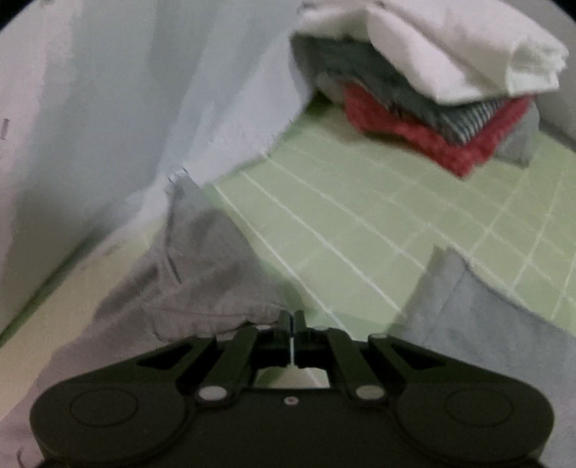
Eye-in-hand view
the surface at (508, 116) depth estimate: 0.229 m
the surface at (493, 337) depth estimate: 0.148 m
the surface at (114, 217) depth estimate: 0.337 m
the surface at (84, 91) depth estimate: 0.205 m
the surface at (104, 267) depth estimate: 0.310 m
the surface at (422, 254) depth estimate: 0.208 m
